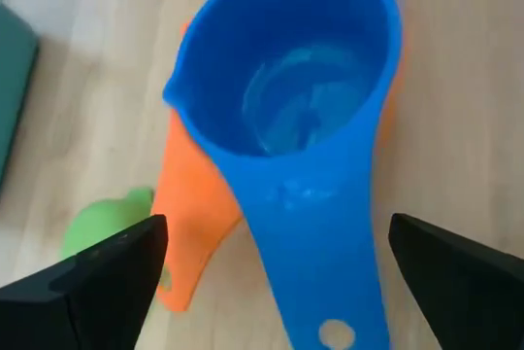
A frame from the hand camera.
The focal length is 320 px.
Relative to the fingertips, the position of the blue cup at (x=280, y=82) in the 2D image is higher.
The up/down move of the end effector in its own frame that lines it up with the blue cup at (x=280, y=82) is 1.9 in up.
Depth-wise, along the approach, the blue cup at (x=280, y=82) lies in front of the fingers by 2.1 in.
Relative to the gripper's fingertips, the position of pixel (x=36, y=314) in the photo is lower.
